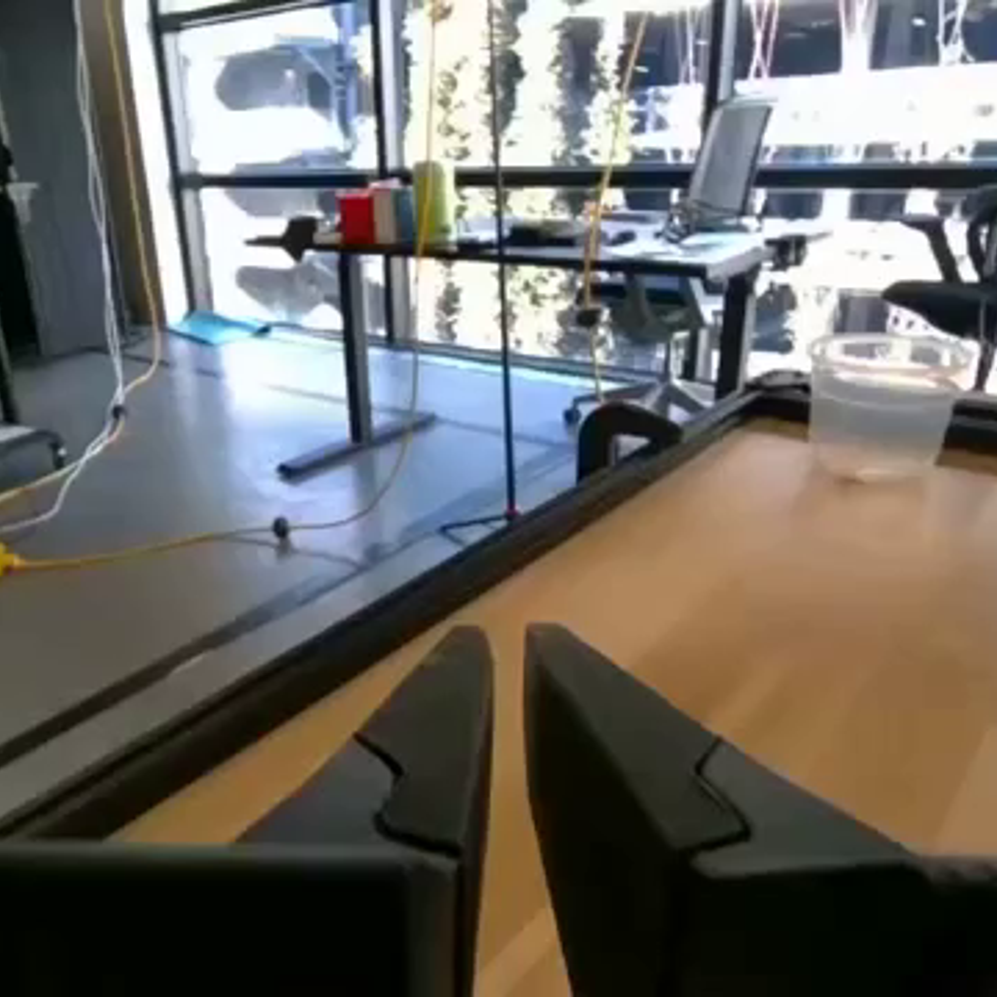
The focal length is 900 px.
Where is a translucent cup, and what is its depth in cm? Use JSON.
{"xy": [884, 378], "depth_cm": 60.0}
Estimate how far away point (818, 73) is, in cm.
270.8
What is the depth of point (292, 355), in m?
4.294
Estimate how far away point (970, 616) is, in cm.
46.3
